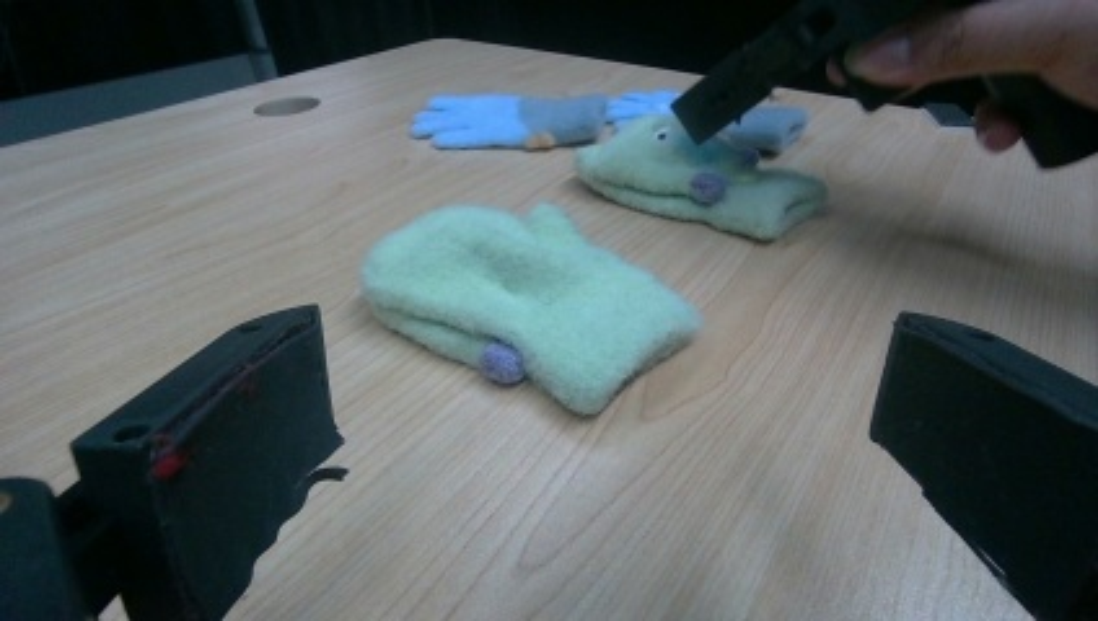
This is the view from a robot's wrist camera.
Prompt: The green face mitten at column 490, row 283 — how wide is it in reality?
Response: 4.3in

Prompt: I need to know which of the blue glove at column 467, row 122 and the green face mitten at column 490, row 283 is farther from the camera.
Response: The blue glove

